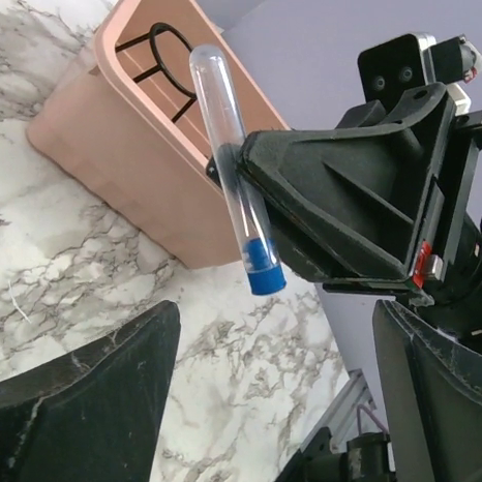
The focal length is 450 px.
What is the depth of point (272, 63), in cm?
88.8
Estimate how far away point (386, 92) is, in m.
0.262
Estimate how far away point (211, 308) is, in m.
0.579
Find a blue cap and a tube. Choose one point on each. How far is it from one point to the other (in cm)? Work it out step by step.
Blue cap: at (267, 277), depth ≈ 15.3 cm
Tube: at (228, 145), depth ≈ 14.8 cm
Gap across the image ≈ 4.6 cm
Depth gap = 15.3 − 14.8 = 0.5 cm
Distance = √(gap across the image² + depth gap²) = √(4.6² + 0.5²) = 4.6 cm
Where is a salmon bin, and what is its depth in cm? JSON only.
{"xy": [104, 145], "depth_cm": 40.3}
